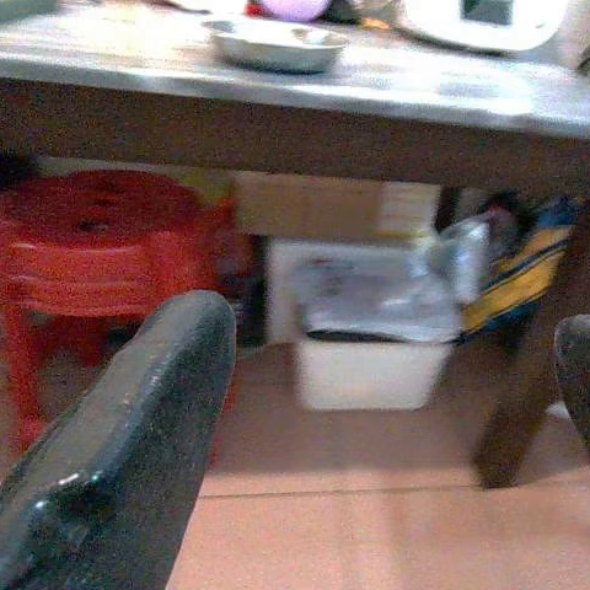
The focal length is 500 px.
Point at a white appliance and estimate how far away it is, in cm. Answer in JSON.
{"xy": [482, 25], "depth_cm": 82.1}
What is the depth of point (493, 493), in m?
0.964
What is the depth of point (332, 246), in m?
1.071
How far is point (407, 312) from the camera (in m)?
0.969
